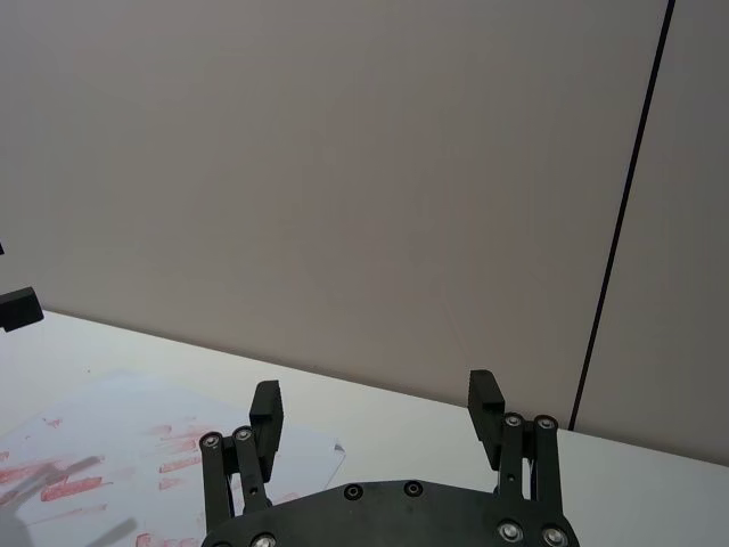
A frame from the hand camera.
The depth of the spot at (473, 290) is 17 inches.
From the viewpoint of this photo, the spot at (632, 394) is 16 inches away.
Measured from the camera, the spot at (395, 476) is 15 inches away.
As the crow flies, the spot at (689, 462) to the spot at (111, 105) is 27 inches.
